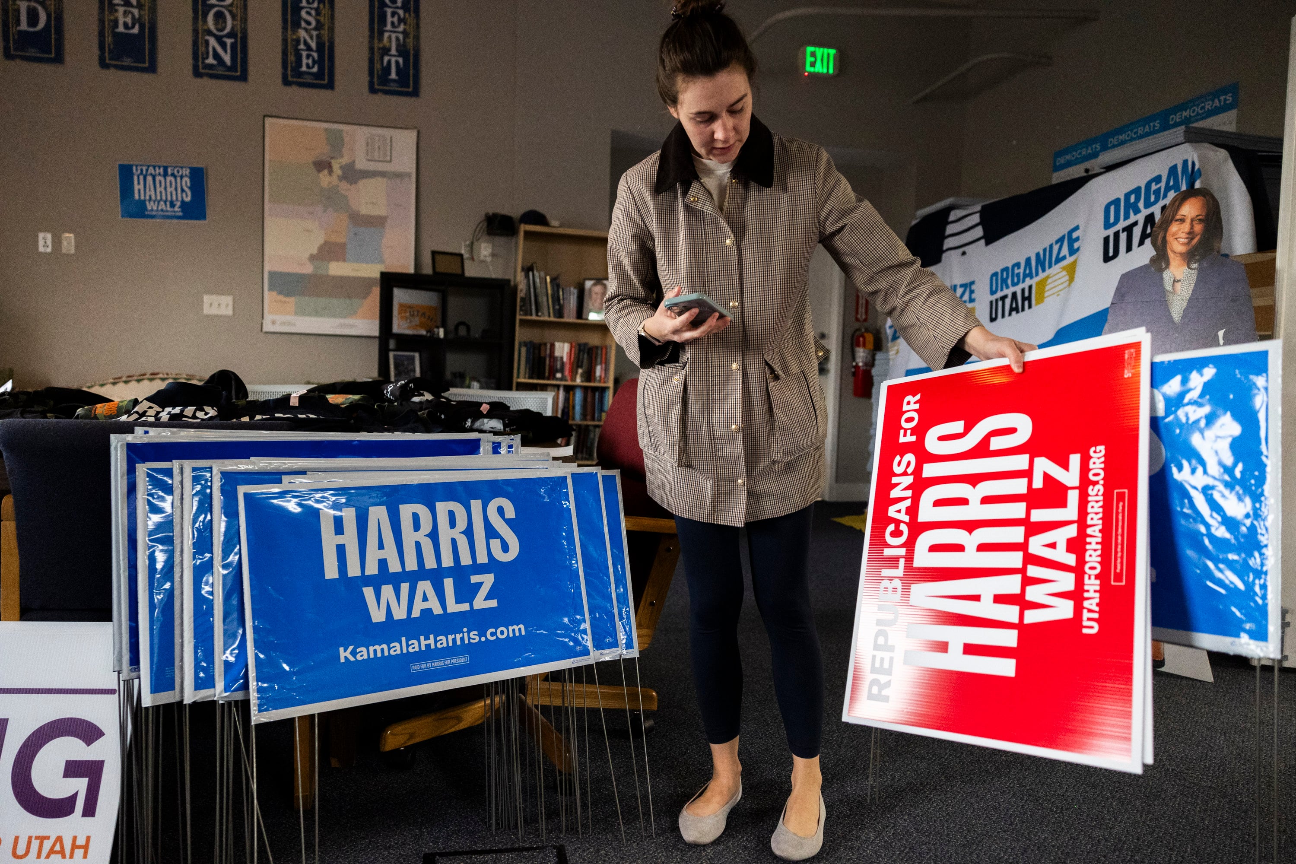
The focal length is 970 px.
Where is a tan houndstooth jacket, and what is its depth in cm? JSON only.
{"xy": [767, 350], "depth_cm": 186.9}
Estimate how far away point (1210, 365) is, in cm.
151.3
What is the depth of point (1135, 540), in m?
1.492
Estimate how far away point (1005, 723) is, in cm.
155.1
